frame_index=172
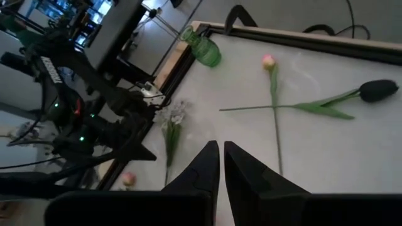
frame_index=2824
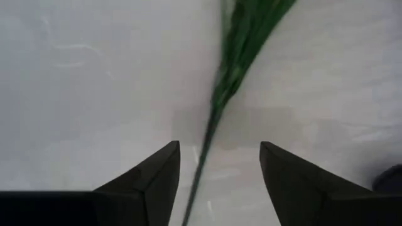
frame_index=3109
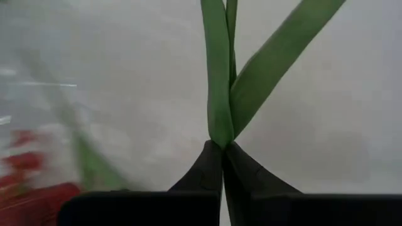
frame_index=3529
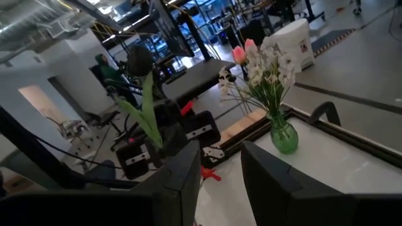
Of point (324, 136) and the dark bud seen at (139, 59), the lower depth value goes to the dark bud seen at (139, 59).
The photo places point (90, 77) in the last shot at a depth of 514 cm.
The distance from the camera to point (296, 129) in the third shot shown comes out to 17 cm.
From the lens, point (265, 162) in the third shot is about 18 cm away.
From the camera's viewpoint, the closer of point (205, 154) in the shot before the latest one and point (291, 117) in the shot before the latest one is point (205, 154) in the shot before the latest one.
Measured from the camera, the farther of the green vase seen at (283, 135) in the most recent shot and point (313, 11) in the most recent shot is point (313, 11) in the most recent shot.
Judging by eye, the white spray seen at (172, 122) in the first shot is 66 cm from the camera.
